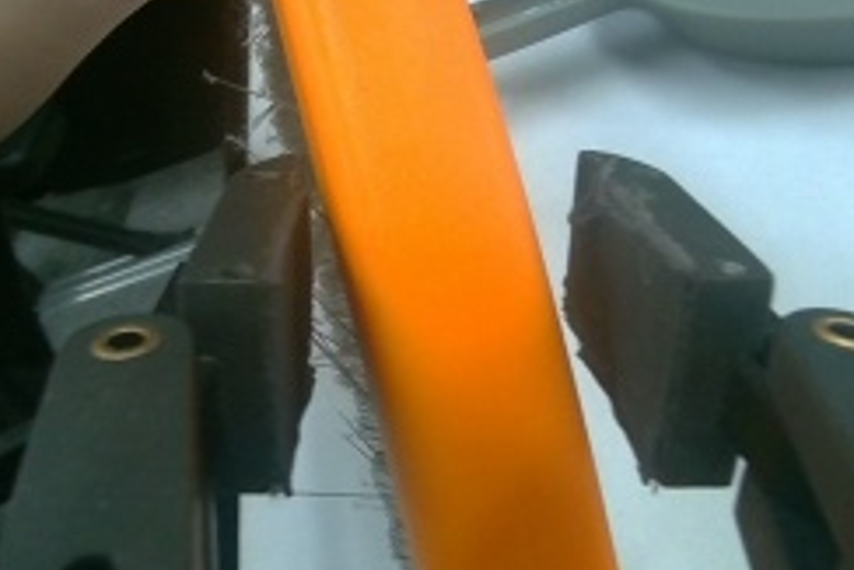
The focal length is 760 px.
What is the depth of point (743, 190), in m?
0.248
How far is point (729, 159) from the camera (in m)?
0.260
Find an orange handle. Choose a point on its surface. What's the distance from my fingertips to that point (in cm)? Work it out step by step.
Where the fingertips would meet: at (446, 282), depth: about 11.2 cm
Orange handle: at (400, 110), depth: about 8.7 cm
Ahead = object depth - fingertip depth = 8.7 - 11.2 = -2.5 cm
Right of the fingertips: about -0.7 cm
Down from the fingertips: about -2.1 cm
Straight-line distance = sqrt(ahead^2 + right^2 + down^2) = sqrt((-2.5)^2 + (-0.7)^2 + (-2.1)^2) = 3.3 cm
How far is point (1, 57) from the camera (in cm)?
25.9
